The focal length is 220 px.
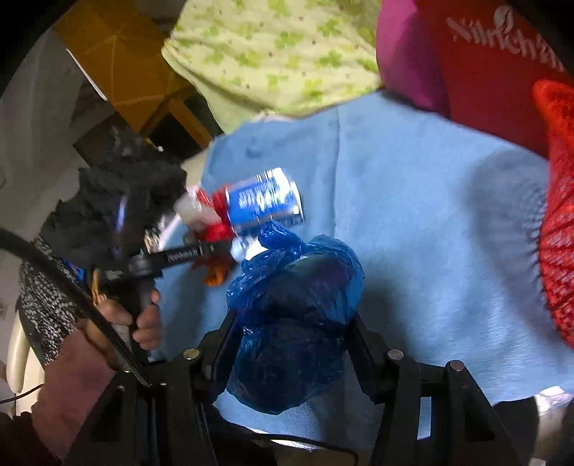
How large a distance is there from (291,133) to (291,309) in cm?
58.1

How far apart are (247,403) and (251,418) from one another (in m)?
0.10

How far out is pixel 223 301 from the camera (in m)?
0.27

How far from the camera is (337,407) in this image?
13.5 cm

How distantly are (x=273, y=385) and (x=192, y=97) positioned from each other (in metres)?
1.27

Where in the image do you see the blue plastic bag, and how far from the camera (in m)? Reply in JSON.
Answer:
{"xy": [294, 308], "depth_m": 0.098}

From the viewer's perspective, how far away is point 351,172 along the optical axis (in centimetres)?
29.0

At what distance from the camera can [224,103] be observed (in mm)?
898

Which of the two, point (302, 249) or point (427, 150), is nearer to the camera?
point (302, 249)

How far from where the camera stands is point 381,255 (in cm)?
19.0

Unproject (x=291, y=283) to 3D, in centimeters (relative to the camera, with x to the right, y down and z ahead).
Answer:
(0.0, 1.4, 10.0)

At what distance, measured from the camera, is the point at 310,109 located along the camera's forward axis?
669 mm

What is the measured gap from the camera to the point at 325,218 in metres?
0.26

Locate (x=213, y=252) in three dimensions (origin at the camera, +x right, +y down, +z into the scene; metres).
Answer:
(-0.099, 0.000, 0.274)

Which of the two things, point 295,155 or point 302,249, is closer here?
point 302,249

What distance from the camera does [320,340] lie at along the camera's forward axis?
0.326ft

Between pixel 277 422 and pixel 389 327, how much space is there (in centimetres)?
12.3

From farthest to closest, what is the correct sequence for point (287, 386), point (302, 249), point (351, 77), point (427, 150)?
point (351, 77), point (427, 150), point (302, 249), point (287, 386)
